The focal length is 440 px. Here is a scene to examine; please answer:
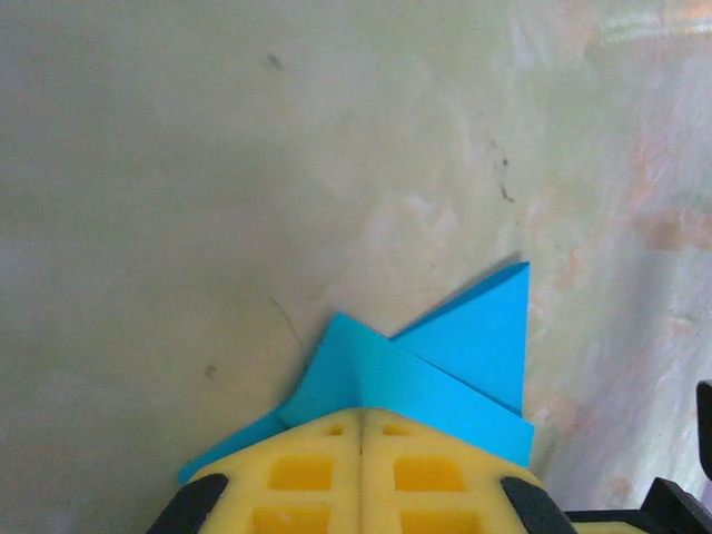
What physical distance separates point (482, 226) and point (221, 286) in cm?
6.5

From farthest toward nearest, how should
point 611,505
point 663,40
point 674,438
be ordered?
point 674,438, point 611,505, point 663,40

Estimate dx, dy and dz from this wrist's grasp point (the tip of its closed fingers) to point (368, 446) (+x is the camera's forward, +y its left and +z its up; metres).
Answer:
(-0.022, -0.001, 0.000)

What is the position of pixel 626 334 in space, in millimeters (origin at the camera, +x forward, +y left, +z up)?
(196, -123, -31)

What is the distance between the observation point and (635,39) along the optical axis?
0.430 ft

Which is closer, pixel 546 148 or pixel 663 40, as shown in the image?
pixel 546 148

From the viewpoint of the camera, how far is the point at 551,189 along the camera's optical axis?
122mm

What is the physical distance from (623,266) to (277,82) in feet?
0.533

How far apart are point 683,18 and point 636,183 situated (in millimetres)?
56

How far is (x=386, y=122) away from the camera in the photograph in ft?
0.259

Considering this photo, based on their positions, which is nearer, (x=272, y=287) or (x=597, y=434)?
(x=272, y=287)

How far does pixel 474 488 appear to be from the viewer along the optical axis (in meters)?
0.061

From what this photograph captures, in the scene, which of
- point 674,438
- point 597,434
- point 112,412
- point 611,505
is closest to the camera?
point 112,412

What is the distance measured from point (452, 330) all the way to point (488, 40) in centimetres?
6.4

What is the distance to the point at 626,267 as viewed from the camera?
175 millimetres

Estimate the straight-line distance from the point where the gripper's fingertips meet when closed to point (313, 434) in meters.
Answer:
0.020

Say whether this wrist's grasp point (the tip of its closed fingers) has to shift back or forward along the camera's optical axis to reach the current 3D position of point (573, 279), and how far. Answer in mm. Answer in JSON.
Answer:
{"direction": "forward", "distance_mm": 51}

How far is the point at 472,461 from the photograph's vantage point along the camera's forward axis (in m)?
0.068

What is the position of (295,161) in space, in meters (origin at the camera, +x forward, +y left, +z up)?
(0.070, 0.010, 0.017)

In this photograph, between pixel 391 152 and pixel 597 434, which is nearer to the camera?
pixel 391 152

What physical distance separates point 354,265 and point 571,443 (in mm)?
159

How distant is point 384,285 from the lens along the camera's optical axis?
0.089 m

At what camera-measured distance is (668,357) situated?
0.840 ft

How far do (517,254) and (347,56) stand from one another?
73 millimetres

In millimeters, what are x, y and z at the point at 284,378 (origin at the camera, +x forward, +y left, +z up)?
(79, 13, -20)

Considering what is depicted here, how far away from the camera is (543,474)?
0.574 ft

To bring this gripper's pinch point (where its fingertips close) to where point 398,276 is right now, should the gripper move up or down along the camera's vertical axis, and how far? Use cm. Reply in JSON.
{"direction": "up", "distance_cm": 2.8}
